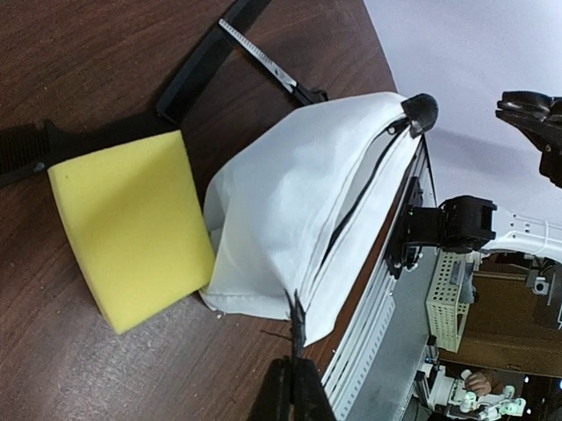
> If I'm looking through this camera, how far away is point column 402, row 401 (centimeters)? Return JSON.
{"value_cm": 62.5}
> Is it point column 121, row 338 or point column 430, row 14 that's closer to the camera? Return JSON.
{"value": "point column 121, row 338"}
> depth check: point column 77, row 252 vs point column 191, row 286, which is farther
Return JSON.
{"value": "point column 191, row 286"}
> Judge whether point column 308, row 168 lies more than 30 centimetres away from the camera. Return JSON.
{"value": false}
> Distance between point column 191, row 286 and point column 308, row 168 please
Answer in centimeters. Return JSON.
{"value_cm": 8.8}
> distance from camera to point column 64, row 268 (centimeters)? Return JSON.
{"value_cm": 12.3}
